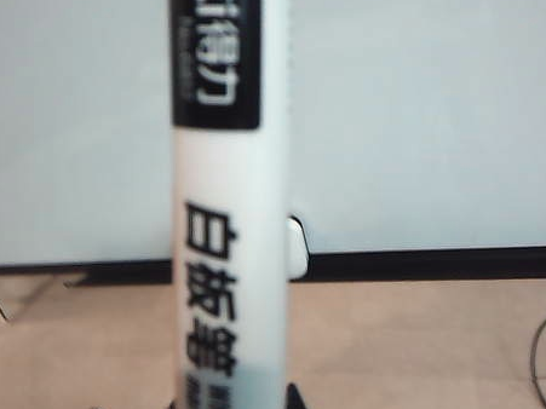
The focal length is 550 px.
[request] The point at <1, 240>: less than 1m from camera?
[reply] Yes.
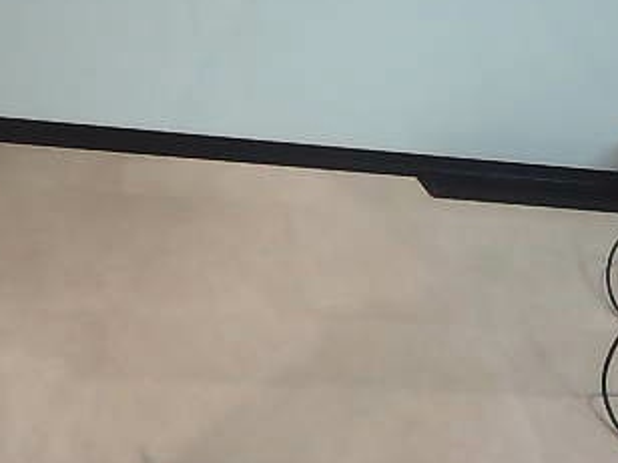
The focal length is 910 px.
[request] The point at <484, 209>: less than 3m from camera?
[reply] Yes.
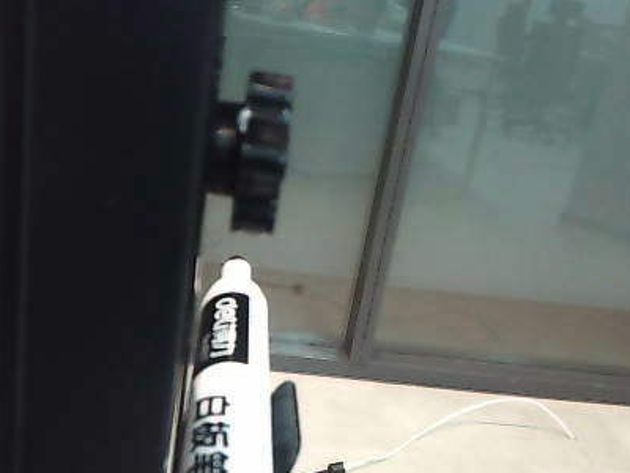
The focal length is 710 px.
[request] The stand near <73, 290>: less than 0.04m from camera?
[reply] No.
